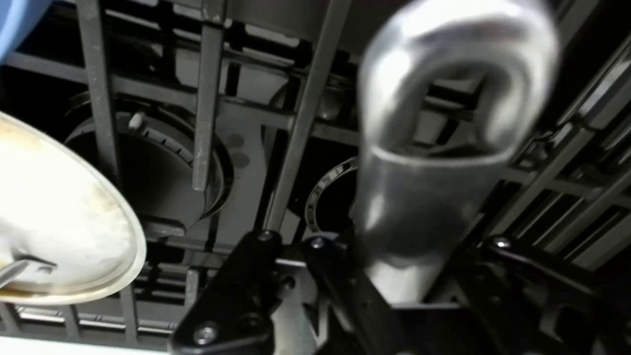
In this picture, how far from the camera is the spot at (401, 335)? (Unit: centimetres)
The camera is 7.5 centimetres from the spot at (401, 335).

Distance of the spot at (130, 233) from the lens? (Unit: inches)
The spot at (130, 233) sits about 9.7 inches away.

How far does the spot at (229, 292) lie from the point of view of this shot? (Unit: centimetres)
I'd estimate 9.8 centimetres.

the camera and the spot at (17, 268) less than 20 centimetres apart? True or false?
false

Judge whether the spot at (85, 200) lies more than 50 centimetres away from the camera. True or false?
false

